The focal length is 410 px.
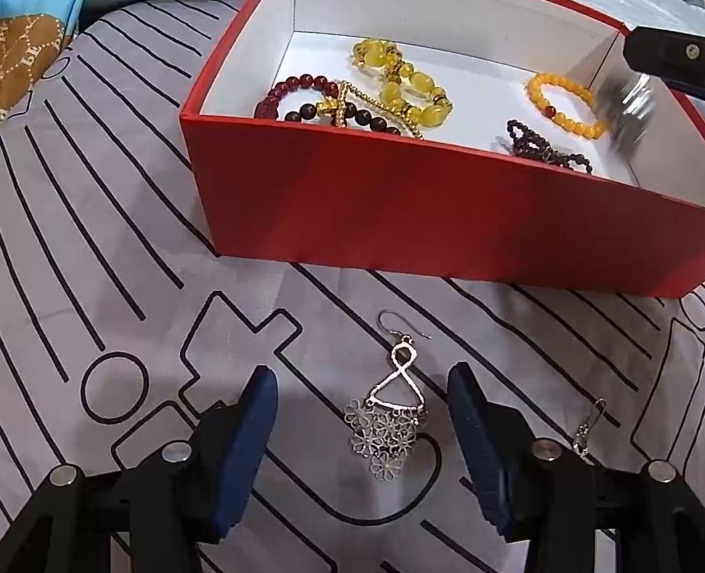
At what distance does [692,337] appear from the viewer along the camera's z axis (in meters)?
0.15

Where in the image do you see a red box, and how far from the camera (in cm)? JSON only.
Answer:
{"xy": [466, 226], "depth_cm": 12.4}

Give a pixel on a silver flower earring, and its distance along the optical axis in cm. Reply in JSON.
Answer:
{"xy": [390, 419], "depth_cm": 12.7}

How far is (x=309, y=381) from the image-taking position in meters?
0.13

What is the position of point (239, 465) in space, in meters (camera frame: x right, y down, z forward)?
(-0.025, 0.040, 0.082)

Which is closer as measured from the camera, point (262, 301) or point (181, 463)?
point (181, 463)

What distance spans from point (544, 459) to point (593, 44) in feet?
0.92

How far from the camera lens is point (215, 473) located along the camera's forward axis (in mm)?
74

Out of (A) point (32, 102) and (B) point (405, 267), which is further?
(A) point (32, 102)

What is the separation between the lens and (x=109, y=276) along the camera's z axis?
137 mm

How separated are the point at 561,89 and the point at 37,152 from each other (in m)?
0.33

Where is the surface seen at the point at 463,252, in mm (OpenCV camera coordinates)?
(38, -12, 137)

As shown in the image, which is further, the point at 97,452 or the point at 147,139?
the point at 147,139

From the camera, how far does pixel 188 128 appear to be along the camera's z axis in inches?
3.70

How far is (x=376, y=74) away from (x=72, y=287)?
18.9cm

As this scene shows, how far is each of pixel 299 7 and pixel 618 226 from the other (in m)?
0.23

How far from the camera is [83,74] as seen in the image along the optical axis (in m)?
0.20

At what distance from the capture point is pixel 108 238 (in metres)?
0.14

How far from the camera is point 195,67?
0.20 meters
